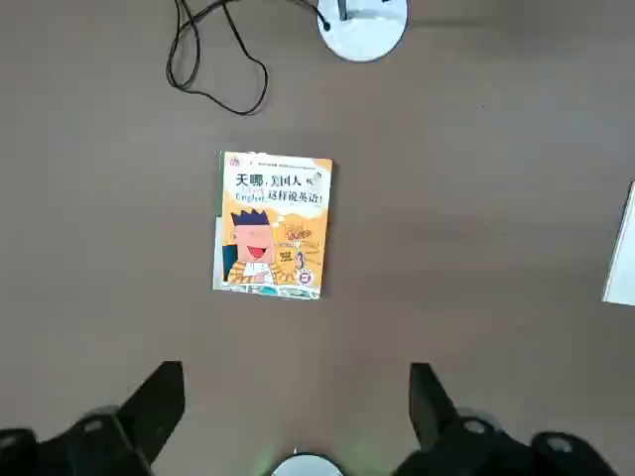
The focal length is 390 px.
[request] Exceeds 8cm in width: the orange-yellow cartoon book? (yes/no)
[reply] yes
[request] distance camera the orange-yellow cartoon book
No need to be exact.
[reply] approximately 65cm
